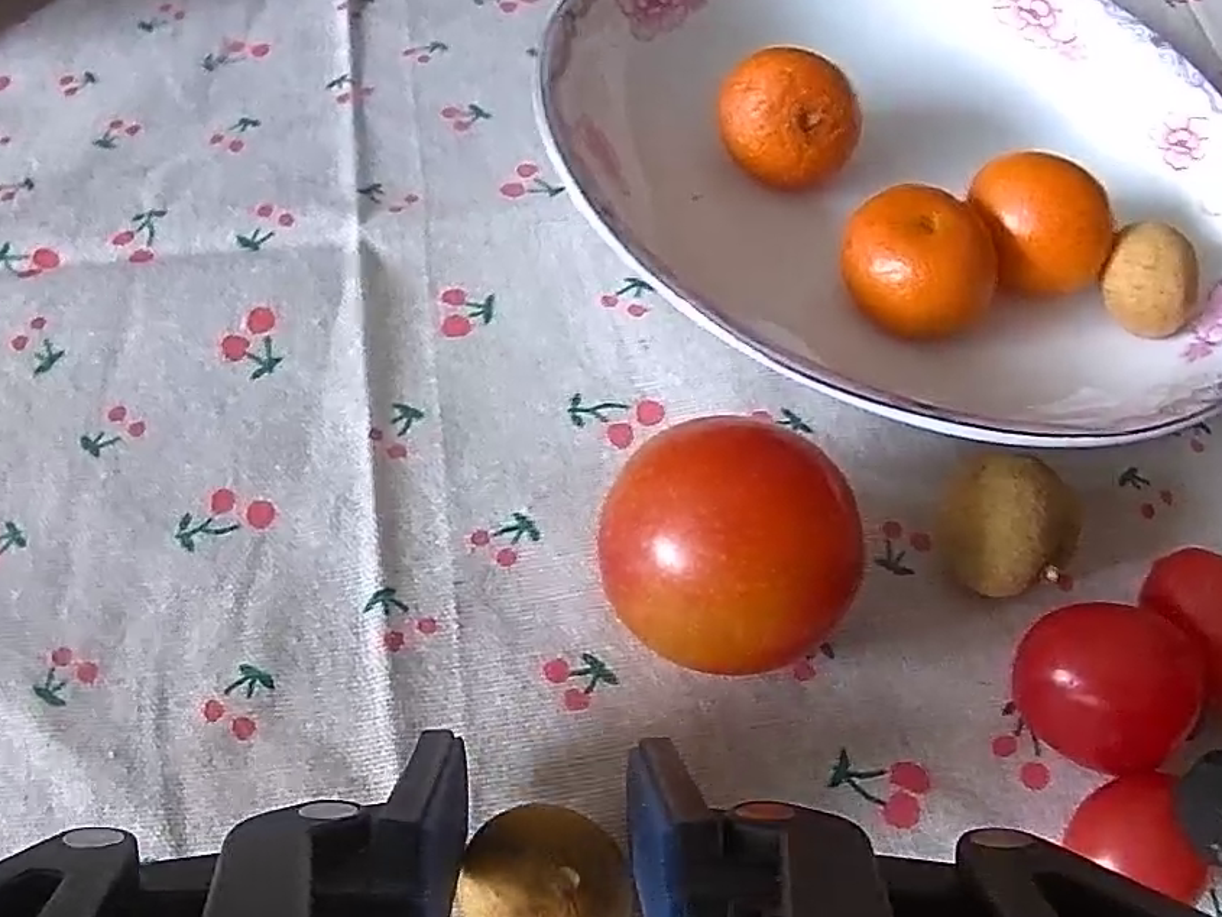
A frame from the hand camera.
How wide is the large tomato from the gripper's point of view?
about 43 mm
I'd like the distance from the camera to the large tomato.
about 162 mm
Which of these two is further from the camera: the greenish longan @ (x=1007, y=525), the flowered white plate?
the flowered white plate
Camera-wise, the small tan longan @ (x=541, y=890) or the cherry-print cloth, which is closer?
the small tan longan
